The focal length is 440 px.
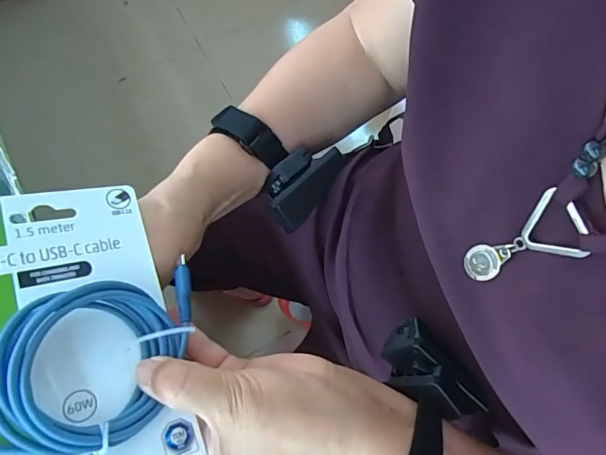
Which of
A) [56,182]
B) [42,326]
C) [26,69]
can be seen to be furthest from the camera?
[56,182]

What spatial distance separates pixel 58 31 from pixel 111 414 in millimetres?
1480

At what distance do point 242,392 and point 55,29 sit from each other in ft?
4.934

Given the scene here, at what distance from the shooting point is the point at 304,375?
0.236 m

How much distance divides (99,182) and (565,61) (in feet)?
5.378

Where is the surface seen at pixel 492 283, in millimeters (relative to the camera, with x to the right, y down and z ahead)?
(97, 29, 225)

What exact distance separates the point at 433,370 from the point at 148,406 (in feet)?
0.535

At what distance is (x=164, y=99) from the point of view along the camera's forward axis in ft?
5.203

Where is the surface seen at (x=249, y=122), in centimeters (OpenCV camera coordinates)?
(-3.9, -7.7, 32.1)

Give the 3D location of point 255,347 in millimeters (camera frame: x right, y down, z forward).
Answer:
(-112, 283, 1039)

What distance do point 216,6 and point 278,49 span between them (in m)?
0.228

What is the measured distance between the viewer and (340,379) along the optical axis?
0.813ft

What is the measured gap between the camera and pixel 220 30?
4.484 feet

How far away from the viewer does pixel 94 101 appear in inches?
58.79

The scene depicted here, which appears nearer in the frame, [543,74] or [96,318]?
[543,74]

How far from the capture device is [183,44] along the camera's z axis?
4.722ft

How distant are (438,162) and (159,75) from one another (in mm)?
1478

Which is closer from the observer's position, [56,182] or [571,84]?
[571,84]

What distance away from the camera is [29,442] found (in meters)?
0.188

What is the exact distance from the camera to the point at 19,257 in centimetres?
22.7

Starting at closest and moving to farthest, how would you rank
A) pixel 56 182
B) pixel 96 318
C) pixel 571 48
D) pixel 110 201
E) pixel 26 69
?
pixel 571 48 < pixel 96 318 < pixel 110 201 < pixel 26 69 < pixel 56 182

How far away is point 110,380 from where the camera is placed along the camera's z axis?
221 mm

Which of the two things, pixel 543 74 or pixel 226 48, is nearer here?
pixel 543 74
